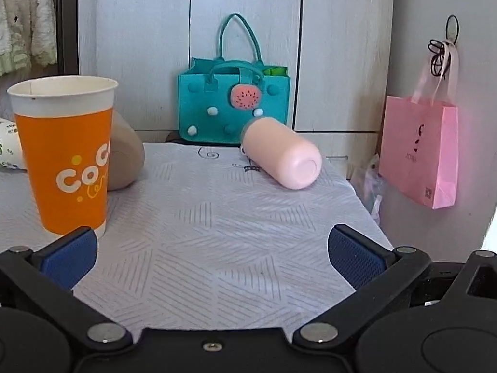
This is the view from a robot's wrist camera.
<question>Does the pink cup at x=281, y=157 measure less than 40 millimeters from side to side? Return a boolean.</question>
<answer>false</answer>
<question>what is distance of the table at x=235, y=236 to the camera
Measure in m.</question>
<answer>It's roughly 0.321 meters from the lens.</answer>
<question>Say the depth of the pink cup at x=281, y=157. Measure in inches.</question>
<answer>Roughly 15.7 inches from the viewpoint.</answer>
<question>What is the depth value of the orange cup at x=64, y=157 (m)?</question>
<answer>I'd say 0.256 meters.</answer>
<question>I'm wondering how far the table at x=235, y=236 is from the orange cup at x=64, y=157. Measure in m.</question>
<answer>About 0.165 meters apart.</answer>
